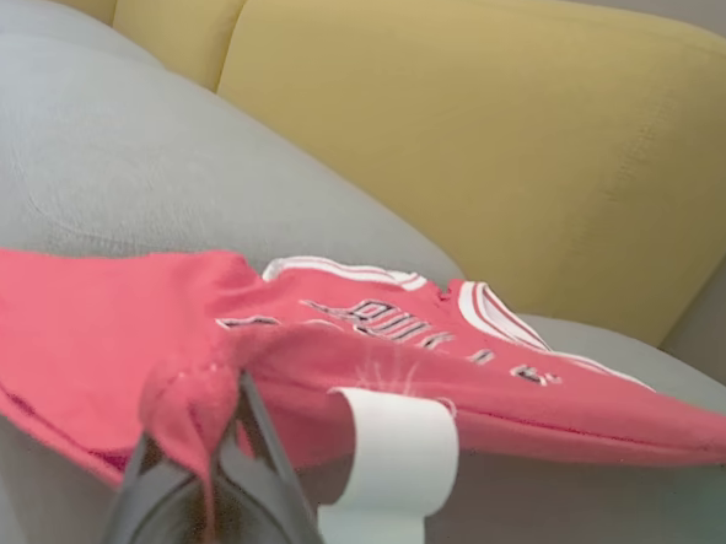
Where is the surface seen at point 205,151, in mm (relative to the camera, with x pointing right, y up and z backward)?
(-191, 149, -733)

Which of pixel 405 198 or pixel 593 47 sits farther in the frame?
pixel 405 198

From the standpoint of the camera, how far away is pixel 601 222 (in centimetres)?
78.2

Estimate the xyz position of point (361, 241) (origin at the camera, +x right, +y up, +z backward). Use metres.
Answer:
(-0.003, 0.033, -0.688)

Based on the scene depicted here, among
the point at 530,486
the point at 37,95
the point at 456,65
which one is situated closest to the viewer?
the point at 530,486

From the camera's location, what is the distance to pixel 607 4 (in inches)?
44.93

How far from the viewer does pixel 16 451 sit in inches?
6.71

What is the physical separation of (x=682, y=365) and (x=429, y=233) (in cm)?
36.6

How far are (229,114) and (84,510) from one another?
99.4 cm

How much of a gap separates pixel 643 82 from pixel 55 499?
763 mm

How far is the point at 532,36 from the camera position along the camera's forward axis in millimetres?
879

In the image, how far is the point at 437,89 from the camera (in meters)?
0.964

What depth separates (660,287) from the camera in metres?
0.890

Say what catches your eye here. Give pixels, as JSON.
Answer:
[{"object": "garment", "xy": [106, 345]}]

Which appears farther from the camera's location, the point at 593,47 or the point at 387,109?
the point at 387,109

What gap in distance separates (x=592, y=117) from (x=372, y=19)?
49.8 cm

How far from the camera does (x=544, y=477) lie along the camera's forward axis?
0.295 meters

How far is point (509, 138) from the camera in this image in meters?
0.855
